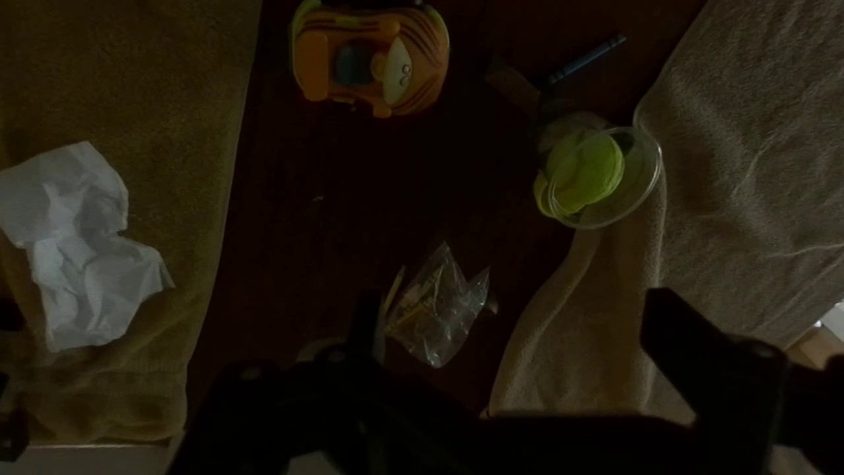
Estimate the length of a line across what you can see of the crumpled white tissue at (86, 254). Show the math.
Real span ≈ 17.5 cm
Edge pixels: (46, 152), (119, 337)
Apparent span = √((119 − 46)² + (337 − 152)²) = 199 px
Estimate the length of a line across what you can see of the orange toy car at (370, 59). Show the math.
Real span ≈ 11.7 cm
Edge pixels: (290, 59), (448, 59)
Apparent span = 448 − 290 = 158 px
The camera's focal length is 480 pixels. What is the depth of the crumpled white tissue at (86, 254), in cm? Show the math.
Depth = focal length × real span / apparent span = 480 × 17.5 / 199 = 42.2 cm
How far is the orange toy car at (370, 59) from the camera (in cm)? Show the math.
Depth = focal length × real span / apparent span = 480 × 11.7 / 158 = 35.5 cm
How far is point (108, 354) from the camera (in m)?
0.531
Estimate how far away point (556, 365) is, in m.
0.737
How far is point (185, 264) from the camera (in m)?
0.481
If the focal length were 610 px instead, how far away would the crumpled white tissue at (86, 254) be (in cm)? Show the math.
Depth = focal length × real span / apparent span = 610 × 17.5 / 199 = 53.6 cm
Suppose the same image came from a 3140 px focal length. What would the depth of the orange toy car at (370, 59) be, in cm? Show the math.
Depth = focal length × real span / apparent span = 3140 × 11.7 / 158 = 232.5 cm
